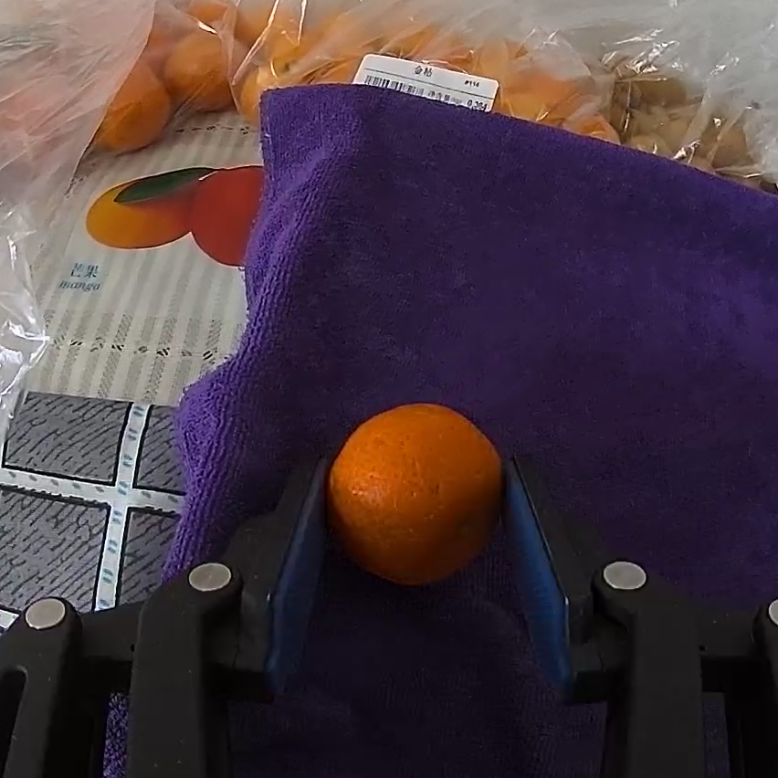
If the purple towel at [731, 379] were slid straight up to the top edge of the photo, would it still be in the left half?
no
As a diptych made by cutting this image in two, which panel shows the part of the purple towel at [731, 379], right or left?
right
